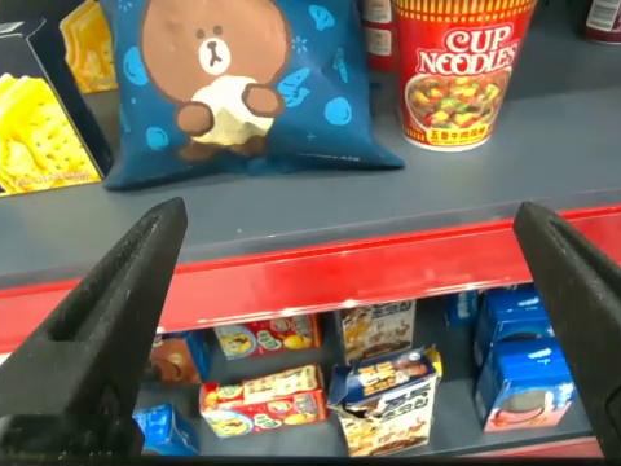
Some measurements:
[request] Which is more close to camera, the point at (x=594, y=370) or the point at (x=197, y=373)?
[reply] point at (x=594, y=370)
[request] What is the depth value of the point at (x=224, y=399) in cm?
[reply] 56.5
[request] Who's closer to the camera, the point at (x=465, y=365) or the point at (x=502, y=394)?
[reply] point at (x=502, y=394)
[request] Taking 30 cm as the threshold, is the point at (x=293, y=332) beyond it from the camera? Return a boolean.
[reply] True
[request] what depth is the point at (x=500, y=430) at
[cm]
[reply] 55.8
